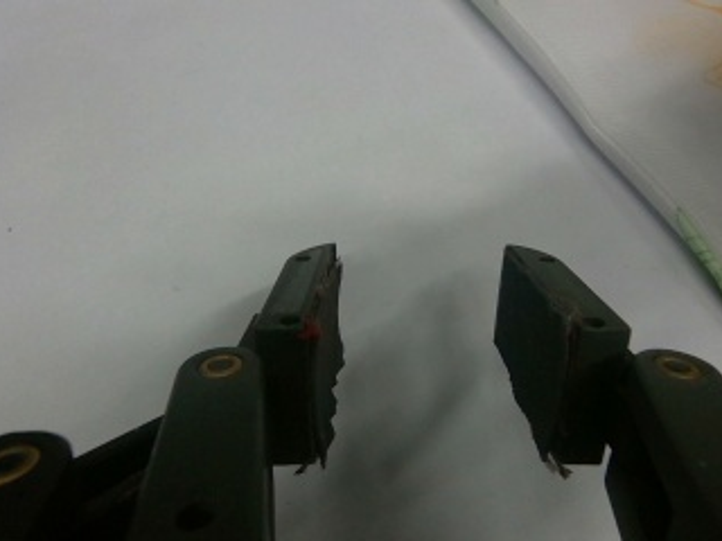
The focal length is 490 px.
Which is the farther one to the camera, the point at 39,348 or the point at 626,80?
the point at 626,80

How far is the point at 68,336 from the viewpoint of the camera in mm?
125

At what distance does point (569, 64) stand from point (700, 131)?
46mm

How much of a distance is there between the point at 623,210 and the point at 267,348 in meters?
0.115

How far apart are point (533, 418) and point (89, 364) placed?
104mm

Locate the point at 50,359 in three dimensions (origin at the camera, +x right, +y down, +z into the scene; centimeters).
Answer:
(-7.7, 2.2, 12.2)

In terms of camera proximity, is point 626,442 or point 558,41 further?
point 558,41

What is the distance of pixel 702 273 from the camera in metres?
0.131

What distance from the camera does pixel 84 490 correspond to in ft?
0.204

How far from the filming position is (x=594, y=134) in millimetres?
148

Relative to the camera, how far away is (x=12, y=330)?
0.412ft

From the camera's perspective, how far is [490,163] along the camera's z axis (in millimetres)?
146

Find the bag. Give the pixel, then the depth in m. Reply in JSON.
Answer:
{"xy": [687, 102], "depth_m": 0.154}

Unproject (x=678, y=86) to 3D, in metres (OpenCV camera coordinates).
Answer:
(0.104, -0.060, 0.156)

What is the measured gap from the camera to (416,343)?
0.124 metres

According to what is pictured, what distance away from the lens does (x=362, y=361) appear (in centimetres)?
12.2

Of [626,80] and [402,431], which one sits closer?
[402,431]

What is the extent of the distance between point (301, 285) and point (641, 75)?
14.2 cm
